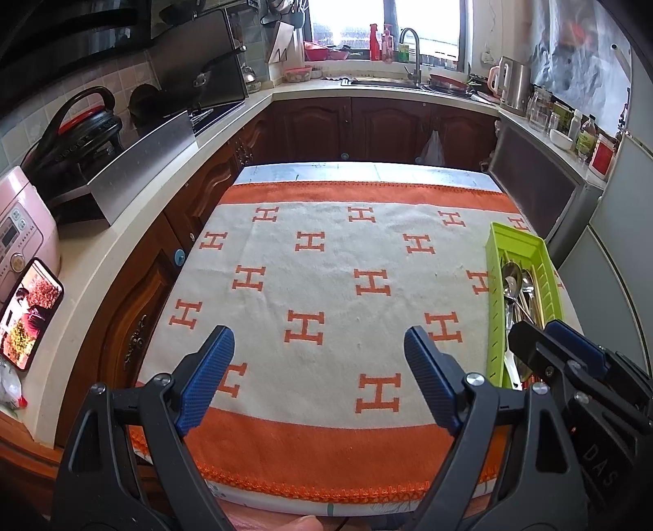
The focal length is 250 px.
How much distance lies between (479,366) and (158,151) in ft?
2.216

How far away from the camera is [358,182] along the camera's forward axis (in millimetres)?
515

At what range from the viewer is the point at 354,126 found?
101.9 cm

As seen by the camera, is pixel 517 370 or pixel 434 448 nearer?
pixel 434 448

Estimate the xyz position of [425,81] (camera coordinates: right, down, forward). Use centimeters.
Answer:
(63.7, -105.8, 114.5)

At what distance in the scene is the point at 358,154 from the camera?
1.114 meters

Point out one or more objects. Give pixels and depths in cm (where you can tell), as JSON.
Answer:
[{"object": "sink", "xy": [408, 78], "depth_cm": 114.8}, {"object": "phone", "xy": [29, 315]}]

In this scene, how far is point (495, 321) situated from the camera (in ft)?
0.827

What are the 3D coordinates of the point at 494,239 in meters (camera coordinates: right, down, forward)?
(0.268, -0.026, 0.319)

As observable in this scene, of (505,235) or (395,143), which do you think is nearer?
(505,235)

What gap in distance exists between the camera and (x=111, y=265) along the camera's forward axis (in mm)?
282

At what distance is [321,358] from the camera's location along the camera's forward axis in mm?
270

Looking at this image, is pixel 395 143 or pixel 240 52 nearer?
pixel 240 52

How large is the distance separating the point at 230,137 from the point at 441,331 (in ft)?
2.364

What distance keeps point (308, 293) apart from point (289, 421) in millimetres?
168

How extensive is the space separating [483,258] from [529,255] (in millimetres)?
112

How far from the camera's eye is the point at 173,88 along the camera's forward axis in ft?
1.823

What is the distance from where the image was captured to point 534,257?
1.078 feet
